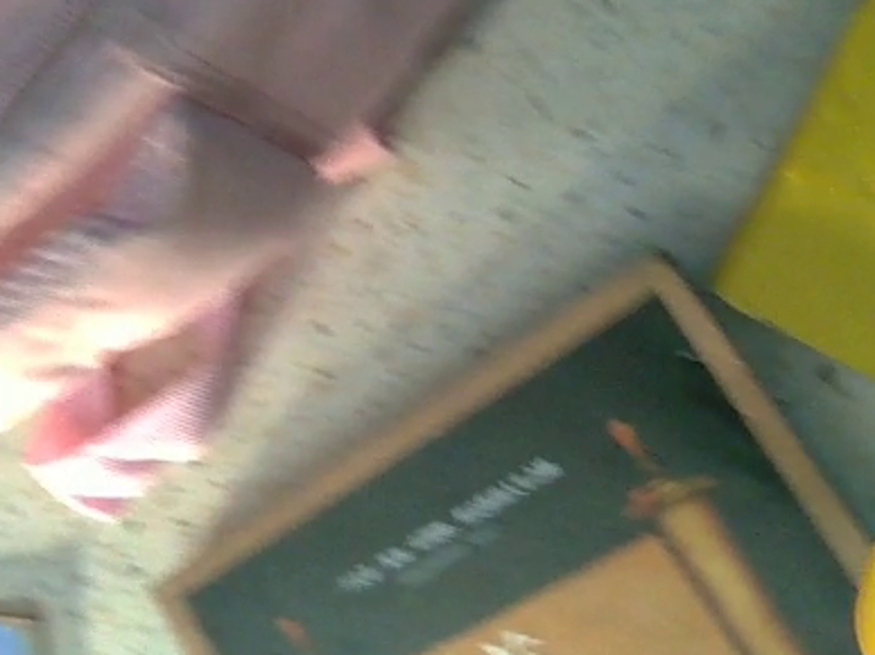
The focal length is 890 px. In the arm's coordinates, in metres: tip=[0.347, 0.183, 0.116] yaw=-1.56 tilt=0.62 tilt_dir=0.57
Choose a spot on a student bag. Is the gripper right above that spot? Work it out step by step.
Student bag: pixel (19, 1)
Going straight down, the gripper lands at: (572, 455)
Gap right in the image ≈ -0.105 m
Gap up in the image ≈ 0.093 m
Image right, in the arm's axes = (cos(yaw), sin(yaw)) = (cos(-1.56), sin(-1.56)) = (0.011, -1.000)
Image up, in the arm's axes = (-sin(yaw), cos(yaw)) = (1.000, 0.011)
Move = gap right * image right + gap up * image up = -0.105 * (0.011, -1.000) + 0.093 * (1.000, 0.011) = (0.092, 0.106) m
Goal = tip + move = (0.347, 0.183) + (0.092, 0.106) = (0.439, 0.289) m
Length of the move = sqrt(0.092^2 + 0.106^2) = 0.140 m
Lined up (within 0.02 m)? 0.140 >= 0.02, so no
